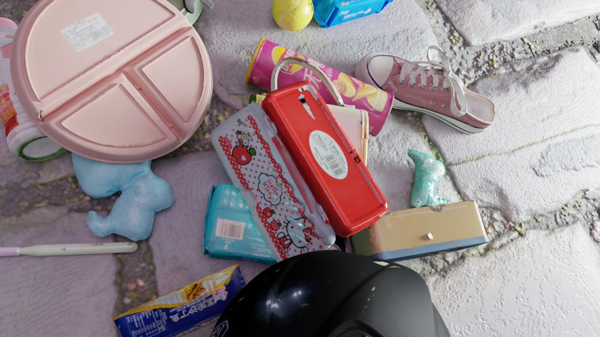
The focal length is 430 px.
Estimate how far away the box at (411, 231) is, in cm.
57.5
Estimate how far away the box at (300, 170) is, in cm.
51.9
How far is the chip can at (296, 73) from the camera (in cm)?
63.4
